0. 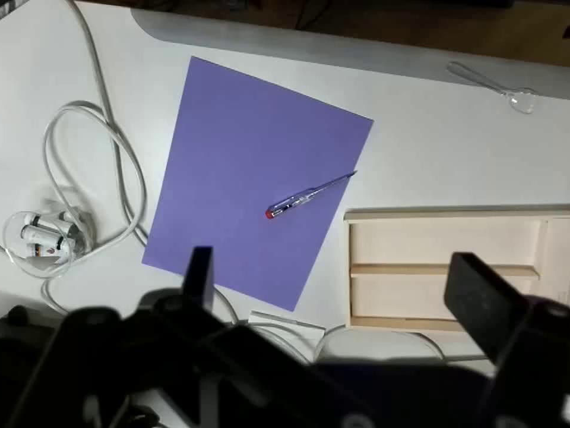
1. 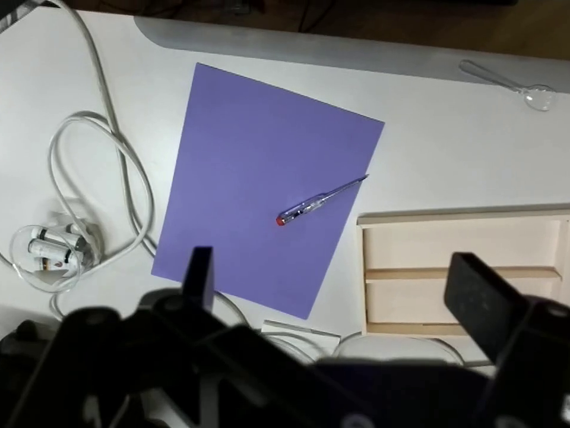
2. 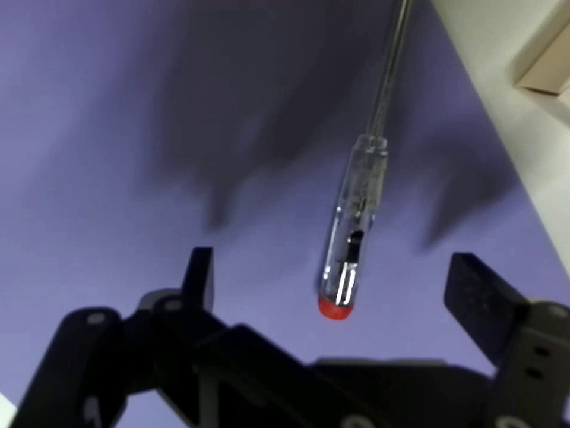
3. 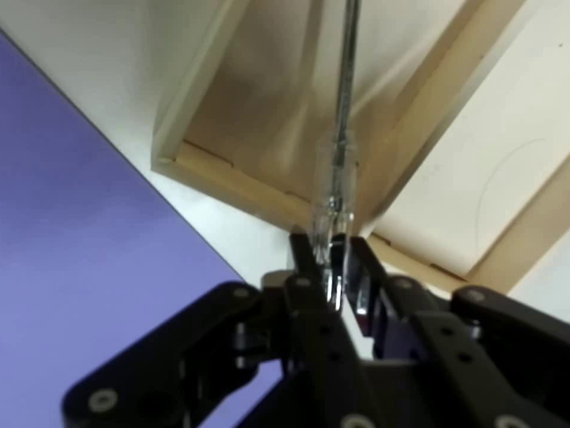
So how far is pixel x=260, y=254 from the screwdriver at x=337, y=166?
~6.5 cm.
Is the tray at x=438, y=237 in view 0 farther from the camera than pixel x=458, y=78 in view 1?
Yep.
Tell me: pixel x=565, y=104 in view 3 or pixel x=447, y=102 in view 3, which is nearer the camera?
Pixel x=447, y=102 in view 3.
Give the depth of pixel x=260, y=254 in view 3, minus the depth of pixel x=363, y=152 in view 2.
2.9 cm.
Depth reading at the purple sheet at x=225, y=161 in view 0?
~62.8 cm.
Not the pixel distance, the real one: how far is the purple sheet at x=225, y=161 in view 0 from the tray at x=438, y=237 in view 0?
~31.8 cm.
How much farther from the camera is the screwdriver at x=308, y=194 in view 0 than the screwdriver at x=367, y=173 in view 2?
45.3 cm.
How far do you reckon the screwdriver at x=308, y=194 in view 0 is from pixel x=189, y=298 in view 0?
~51.7 cm.
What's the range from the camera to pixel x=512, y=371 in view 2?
~8.9 cm.
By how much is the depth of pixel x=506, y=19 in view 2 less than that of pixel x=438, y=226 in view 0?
45.6 cm.
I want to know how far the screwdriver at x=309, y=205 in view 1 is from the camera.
~62.1 cm.
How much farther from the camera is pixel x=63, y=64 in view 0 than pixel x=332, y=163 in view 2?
43.2 cm.
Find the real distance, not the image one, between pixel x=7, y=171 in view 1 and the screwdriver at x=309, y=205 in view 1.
~48.8 cm.
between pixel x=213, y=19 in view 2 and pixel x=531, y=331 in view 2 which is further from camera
Pixel x=213, y=19 in view 2.
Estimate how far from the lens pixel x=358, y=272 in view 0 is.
~64.7 cm.
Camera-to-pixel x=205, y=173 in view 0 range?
~64.0 cm.
